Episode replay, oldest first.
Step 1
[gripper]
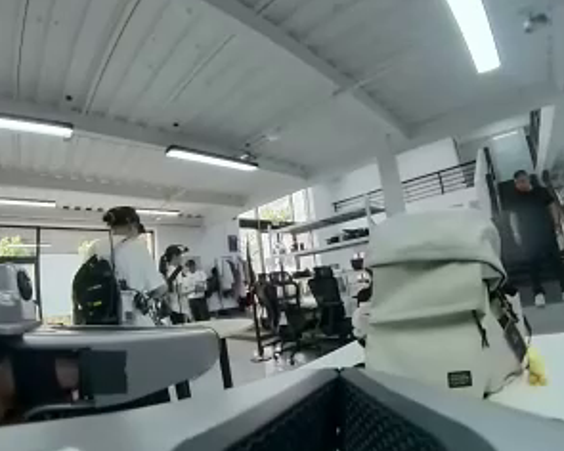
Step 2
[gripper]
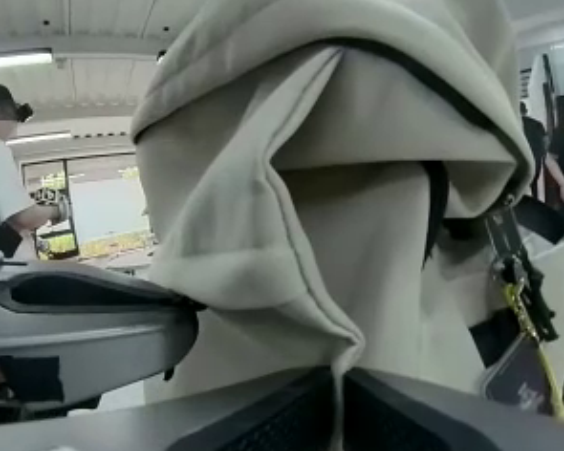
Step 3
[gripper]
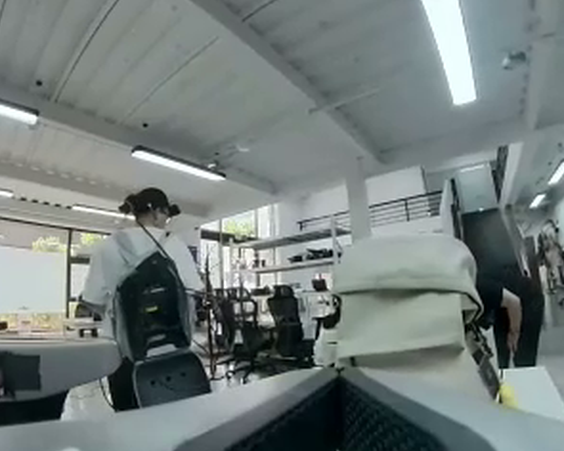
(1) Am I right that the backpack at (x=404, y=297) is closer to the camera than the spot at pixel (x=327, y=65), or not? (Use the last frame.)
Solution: yes
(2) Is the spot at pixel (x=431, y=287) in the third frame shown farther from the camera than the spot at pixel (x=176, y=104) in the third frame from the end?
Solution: no
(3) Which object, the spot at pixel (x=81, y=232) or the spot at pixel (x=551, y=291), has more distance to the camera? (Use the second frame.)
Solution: the spot at pixel (x=81, y=232)
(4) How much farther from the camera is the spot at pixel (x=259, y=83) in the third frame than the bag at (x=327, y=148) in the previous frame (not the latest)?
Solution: 2.36 metres
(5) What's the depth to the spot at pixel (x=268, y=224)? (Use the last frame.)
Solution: 5.00 metres
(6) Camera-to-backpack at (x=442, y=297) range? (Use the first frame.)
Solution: 0.48 metres
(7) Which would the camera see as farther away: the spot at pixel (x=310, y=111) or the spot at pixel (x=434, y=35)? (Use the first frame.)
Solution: the spot at pixel (x=310, y=111)
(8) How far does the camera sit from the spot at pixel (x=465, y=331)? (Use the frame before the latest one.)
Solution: 0.13 metres
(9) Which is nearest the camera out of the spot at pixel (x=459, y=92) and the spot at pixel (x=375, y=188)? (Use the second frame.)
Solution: the spot at pixel (x=459, y=92)
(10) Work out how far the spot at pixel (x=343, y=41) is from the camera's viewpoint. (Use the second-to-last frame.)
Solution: 0.09 metres
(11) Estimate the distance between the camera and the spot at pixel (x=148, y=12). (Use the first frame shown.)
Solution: 1.70 metres
